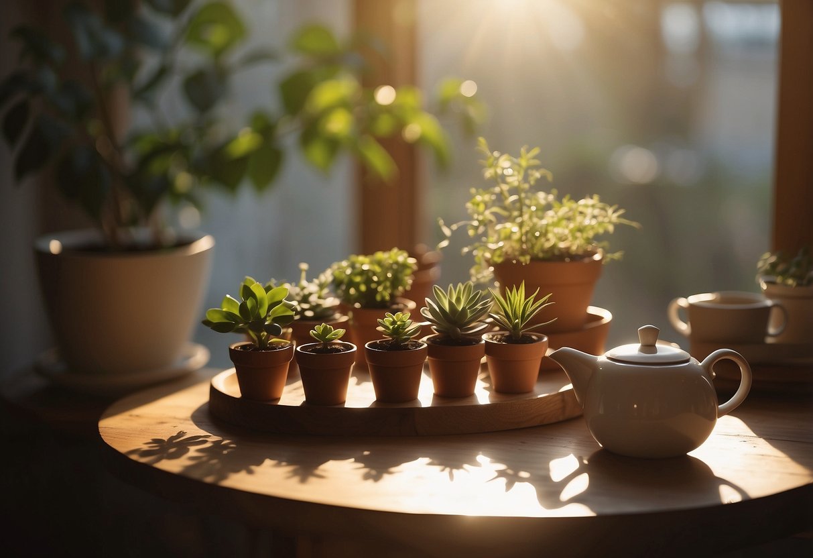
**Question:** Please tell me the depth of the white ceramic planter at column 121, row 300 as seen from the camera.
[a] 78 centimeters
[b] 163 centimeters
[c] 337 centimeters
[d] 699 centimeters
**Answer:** [b] 163 centimeters

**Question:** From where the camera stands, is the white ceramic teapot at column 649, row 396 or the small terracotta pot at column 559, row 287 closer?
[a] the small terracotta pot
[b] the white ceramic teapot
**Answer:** [b] the white ceramic teapot

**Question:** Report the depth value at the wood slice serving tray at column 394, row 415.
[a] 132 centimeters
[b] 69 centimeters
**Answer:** [a] 132 centimeters

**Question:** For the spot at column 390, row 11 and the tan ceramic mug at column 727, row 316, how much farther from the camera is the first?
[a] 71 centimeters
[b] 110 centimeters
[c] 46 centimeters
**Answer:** [c] 46 centimeters

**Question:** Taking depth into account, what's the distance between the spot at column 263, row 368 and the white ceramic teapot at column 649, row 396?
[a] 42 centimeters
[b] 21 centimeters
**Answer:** [a] 42 centimeters

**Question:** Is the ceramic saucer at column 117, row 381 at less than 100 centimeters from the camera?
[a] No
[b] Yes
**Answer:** [a] No

